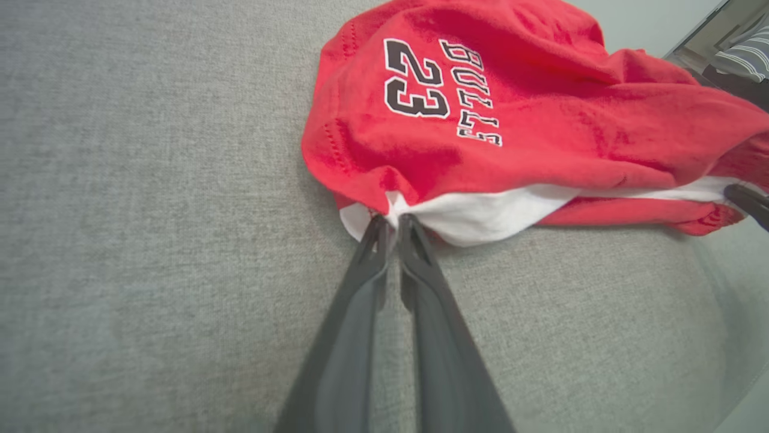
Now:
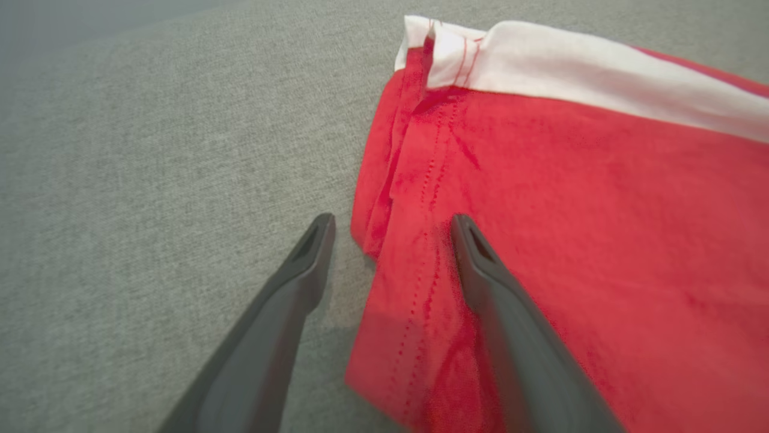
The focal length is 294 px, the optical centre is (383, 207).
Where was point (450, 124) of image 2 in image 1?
out of view
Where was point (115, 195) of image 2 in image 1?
out of view
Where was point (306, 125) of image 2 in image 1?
out of view
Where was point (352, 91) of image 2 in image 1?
out of view
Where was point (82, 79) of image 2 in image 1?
out of view
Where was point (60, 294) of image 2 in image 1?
out of view
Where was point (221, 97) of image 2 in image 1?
out of view
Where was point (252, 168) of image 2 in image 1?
out of view
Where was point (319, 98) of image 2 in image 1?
out of view
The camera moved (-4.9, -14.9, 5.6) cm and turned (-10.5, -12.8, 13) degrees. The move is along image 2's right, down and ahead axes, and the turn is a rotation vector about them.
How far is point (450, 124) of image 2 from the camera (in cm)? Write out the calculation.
In image 1: out of view, so can't triangulate
Depth by eye ≈ 12.0 cm
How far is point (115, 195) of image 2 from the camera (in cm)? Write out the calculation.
In image 1: out of view, so can't triangulate
Depth by eye ≈ 11.9 cm
